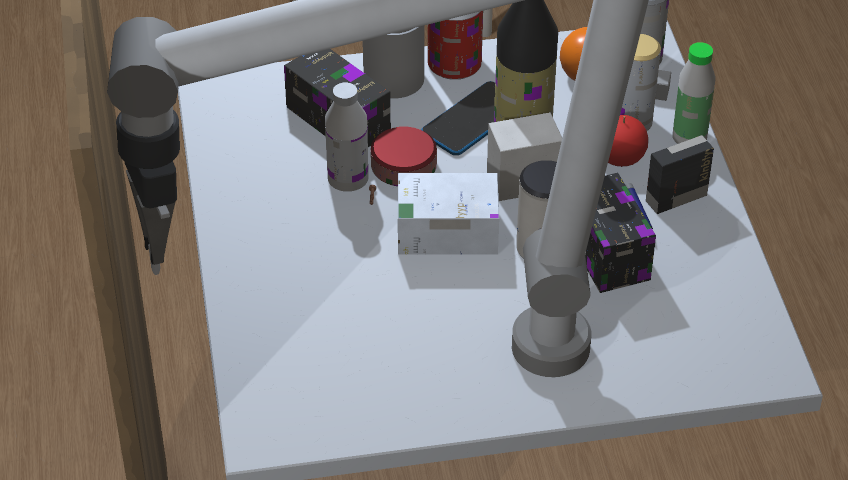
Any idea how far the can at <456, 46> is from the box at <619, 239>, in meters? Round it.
~0.4 metres.
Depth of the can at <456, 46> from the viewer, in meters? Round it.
~2.6 metres.
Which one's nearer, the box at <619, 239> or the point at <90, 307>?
The box at <619, 239>.
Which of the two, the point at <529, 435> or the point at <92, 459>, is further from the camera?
The point at <92, 459>.
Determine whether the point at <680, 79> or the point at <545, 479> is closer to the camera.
The point at <680, 79>.
